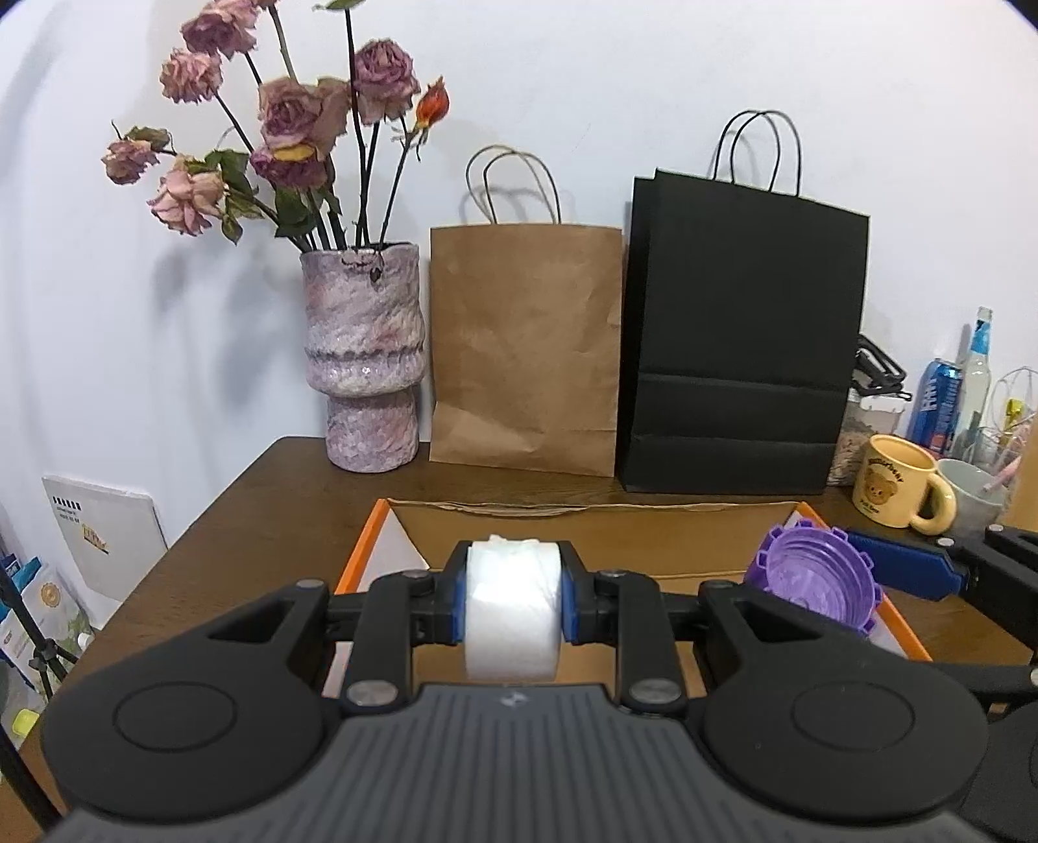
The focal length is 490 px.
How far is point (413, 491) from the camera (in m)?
0.500
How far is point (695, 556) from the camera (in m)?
0.365
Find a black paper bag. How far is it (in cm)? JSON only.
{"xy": [744, 291], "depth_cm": 42.9}
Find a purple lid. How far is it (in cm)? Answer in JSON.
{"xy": [809, 566], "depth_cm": 15.2}
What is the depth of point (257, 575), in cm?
35.3
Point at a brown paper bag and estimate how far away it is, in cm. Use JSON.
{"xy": [524, 320], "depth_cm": 50.1}
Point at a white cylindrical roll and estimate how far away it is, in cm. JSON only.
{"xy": [513, 581], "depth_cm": 11.4}
